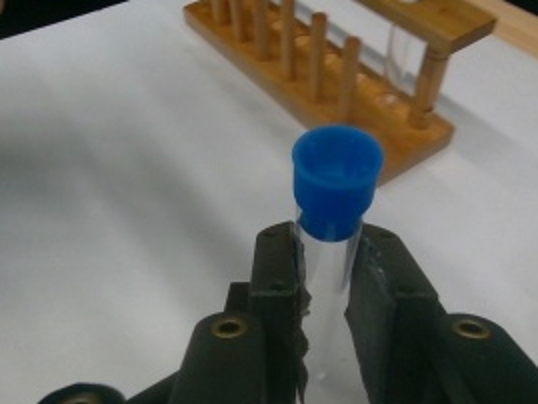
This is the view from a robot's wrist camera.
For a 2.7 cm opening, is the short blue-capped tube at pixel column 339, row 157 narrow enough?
Yes.
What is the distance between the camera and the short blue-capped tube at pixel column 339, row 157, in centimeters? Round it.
Estimated at 6 cm.
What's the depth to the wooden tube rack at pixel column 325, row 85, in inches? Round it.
Estimated at 12 in.
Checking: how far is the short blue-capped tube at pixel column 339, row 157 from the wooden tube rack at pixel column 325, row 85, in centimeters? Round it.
Somewhere around 25 cm.
